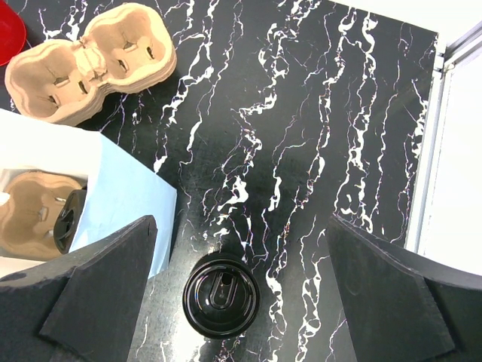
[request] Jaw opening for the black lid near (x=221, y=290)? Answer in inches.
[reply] 3.4 inches.
